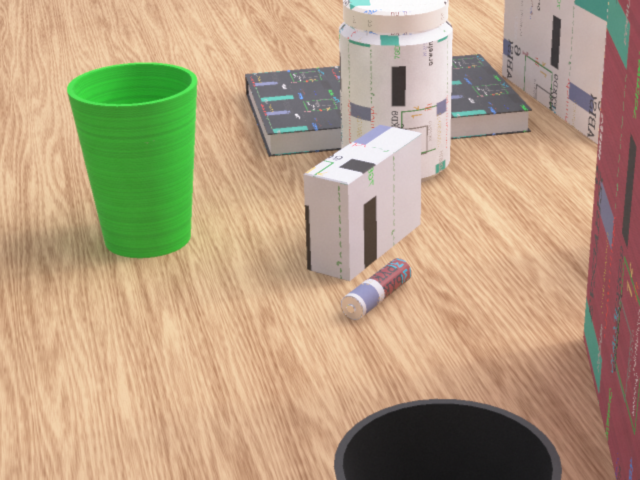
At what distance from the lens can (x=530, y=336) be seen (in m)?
0.64

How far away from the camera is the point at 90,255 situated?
73.8cm

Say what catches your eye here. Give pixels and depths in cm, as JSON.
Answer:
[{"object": "jar", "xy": [398, 73], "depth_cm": 77.4}, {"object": "box", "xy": [362, 201], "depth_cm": 69.1}]

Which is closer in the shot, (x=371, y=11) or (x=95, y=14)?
(x=371, y=11)

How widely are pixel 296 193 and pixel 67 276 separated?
6.56 inches

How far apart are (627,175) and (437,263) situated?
21.8 centimetres

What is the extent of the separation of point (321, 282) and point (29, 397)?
17.8 cm

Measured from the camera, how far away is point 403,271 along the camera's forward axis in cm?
68.6

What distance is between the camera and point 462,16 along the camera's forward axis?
1.15 metres

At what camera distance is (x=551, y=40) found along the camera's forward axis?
0.91m

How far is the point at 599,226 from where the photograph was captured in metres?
0.58

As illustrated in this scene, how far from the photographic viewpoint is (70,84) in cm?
71.3

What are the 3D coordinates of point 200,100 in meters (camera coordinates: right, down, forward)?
(-0.092, -0.107, 0.968)

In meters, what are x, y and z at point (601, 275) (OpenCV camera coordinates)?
(0.129, 0.016, 0.578)

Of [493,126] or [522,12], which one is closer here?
[493,126]

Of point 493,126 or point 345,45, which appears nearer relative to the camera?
point 345,45

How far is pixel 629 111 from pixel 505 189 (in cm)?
30.0

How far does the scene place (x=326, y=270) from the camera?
706 mm
